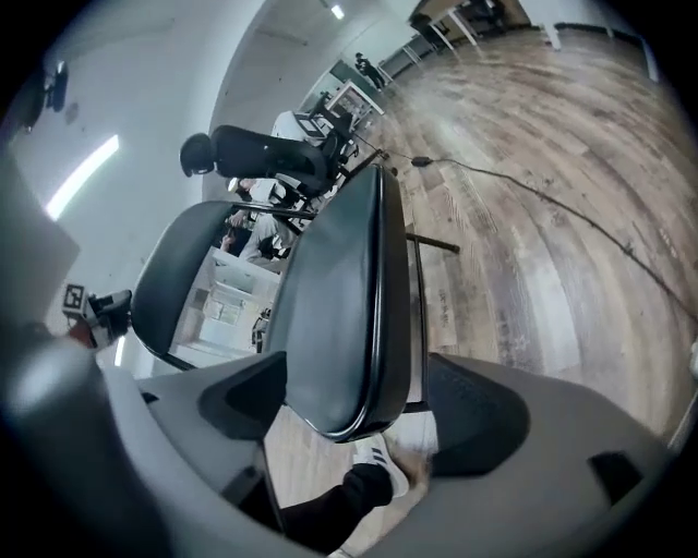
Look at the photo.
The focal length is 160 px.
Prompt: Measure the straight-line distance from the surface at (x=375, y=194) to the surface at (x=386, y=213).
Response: About 3.6 cm.

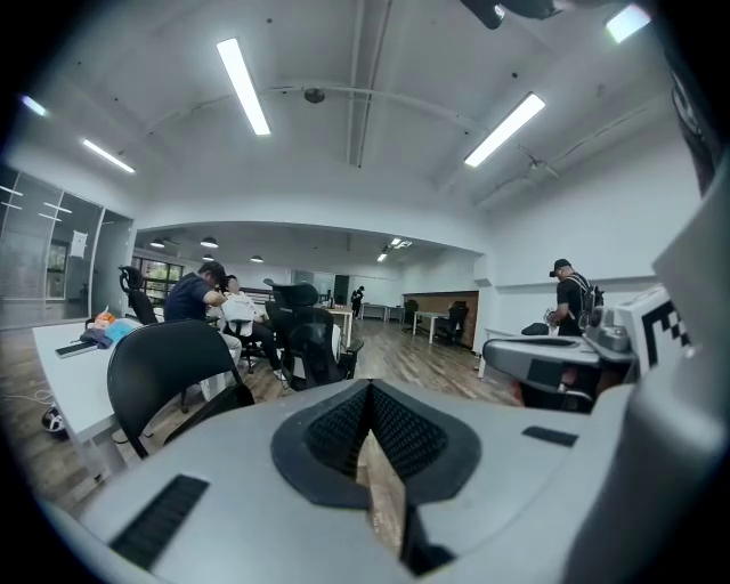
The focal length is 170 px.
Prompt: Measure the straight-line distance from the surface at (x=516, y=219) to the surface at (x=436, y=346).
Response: About 329.4 cm.

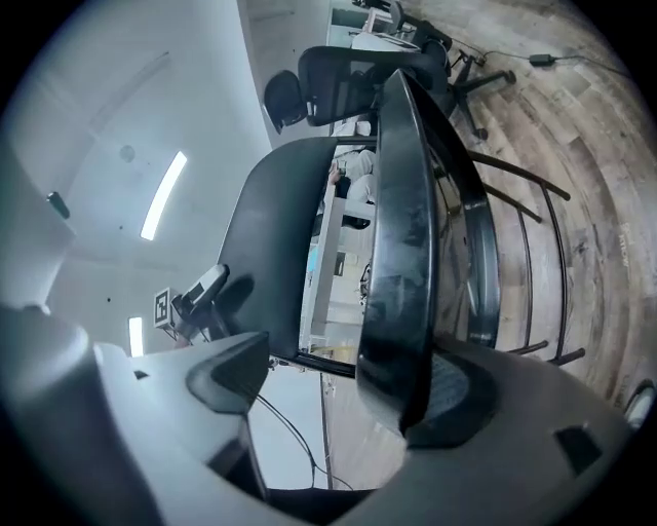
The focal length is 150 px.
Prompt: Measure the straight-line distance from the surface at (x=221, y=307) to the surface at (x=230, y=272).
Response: About 7.0 cm.

